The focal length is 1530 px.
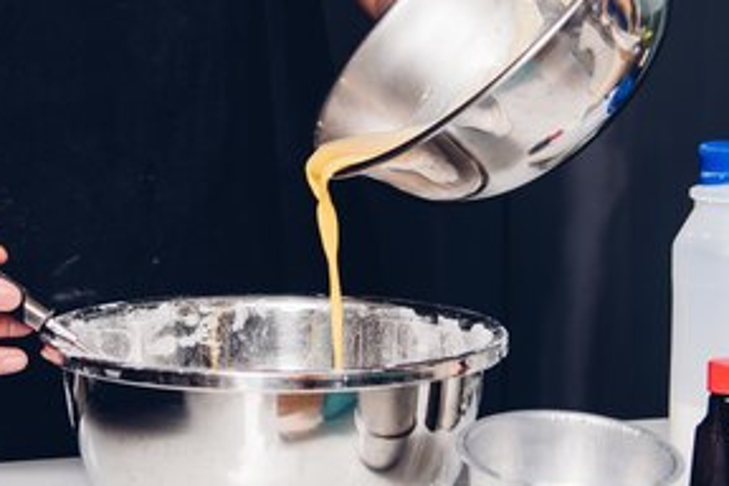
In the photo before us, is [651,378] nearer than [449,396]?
No

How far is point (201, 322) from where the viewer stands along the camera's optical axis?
1.17 m

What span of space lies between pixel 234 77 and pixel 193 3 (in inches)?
3.4

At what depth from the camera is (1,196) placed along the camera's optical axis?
4.83 ft

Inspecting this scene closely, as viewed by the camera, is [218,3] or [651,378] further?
[651,378]

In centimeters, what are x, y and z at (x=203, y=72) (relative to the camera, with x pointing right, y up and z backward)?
(-16, 17, -153)

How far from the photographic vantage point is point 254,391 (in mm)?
903

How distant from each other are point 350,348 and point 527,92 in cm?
28

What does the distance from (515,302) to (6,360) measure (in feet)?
5.58

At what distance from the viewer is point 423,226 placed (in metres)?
2.57

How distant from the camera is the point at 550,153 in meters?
1.07

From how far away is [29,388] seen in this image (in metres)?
1.45

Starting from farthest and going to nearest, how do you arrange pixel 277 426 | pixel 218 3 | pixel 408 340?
pixel 218 3, pixel 408 340, pixel 277 426

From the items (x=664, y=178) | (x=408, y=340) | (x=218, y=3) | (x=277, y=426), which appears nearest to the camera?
(x=277, y=426)

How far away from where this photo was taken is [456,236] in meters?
2.59

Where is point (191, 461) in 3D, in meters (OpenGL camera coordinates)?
(-0.11, -0.14, -0.94)

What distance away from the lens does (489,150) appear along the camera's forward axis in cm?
104

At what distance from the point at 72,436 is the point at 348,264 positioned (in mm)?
346

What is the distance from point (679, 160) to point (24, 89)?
4.88 feet

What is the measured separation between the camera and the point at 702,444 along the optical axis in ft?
3.19

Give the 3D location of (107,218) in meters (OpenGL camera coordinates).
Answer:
(-0.25, 0.02, -1.49)

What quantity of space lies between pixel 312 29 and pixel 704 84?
1.23 meters
